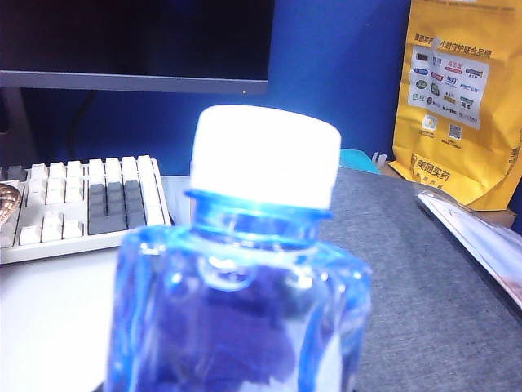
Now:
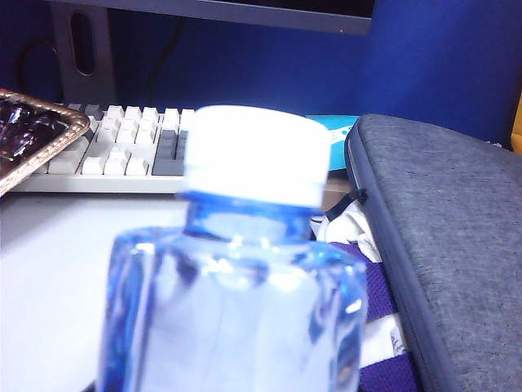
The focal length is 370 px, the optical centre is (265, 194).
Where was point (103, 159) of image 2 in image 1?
[39, 227]
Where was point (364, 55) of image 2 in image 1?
[267, 93]
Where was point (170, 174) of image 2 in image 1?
[106, 231]
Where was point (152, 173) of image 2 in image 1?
[89, 233]
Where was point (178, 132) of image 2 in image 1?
[105, 184]
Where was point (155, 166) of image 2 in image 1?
[90, 225]
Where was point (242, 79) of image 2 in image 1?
[160, 122]
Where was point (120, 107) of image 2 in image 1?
[43, 165]
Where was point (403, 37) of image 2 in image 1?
[297, 76]
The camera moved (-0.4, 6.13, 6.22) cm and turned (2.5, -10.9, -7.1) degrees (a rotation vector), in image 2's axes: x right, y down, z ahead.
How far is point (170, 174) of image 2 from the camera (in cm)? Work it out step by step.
Same point in image 1: (106, 231)
Lens distortion: small
With the camera's turn undone = (106, 231) rotated by (-2.5, 10.9, 7.1) degrees = (179, 230)
Shift in y = 230 - 174 = 56 px
Pixels from centre = 230 - 194 = 36 px
Depth = (focal length * move down - pixels from centre * move ahead) / shift = (370 * 6.13 - 36 * 6.22) / 56 = (2268.1 - 223.92) / 56 = 2044.18 / 56 = 36.5 cm
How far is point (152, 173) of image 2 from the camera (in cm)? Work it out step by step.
Same point in image 1: (89, 233)
Lens distortion: small
With the camera's turn undone = (89, 233) rotated by (-2.5, 10.9, 7.1) degrees = (164, 230)
Shift in y = 230 - 173 = 57 px
Pixels from centre = 230 - 194 = 36 px
Depth = (focal length * move down - pixels from centre * move ahead) / shift = (370 * 6.13 - 36 * 6.22) / 57 = (2268.1 - 223.92) / 57 = 2044.18 / 57 = 35.9 cm
